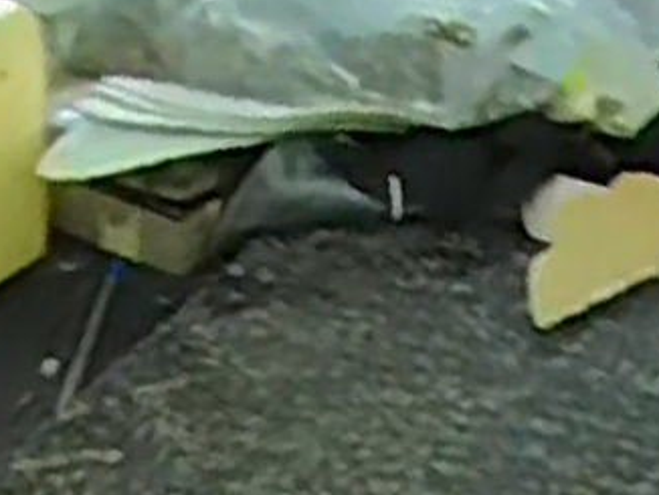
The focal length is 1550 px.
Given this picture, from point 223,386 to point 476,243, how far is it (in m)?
0.14

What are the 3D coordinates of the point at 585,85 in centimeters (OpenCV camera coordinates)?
(11.3, -7.2, 69.1)

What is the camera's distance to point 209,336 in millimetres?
596

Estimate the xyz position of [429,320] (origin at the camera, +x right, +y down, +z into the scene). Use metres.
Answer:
(0.039, 0.028, 0.608)

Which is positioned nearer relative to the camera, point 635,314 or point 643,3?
point 635,314

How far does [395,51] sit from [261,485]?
8.69 inches

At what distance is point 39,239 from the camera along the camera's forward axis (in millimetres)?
650

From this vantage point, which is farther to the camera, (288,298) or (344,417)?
(288,298)

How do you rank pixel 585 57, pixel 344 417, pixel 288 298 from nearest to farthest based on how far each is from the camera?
pixel 344 417
pixel 288 298
pixel 585 57

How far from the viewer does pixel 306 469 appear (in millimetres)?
533

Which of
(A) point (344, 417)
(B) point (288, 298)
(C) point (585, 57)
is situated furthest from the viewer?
(C) point (585, 57)

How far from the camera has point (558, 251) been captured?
637mm

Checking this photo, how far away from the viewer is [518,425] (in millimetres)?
556

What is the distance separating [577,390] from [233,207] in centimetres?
17.4

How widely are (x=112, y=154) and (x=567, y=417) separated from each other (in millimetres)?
216

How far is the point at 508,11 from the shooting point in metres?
0.64

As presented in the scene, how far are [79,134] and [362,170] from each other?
0.394 feet

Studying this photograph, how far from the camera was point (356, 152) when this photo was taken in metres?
0.66

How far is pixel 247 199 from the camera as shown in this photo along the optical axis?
0.66 m

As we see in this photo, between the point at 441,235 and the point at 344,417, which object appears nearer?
the point at 344,417

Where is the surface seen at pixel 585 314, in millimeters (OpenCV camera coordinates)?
(98, 26, 604)

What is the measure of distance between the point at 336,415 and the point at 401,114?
0.486 ft

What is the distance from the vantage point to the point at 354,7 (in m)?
0.66
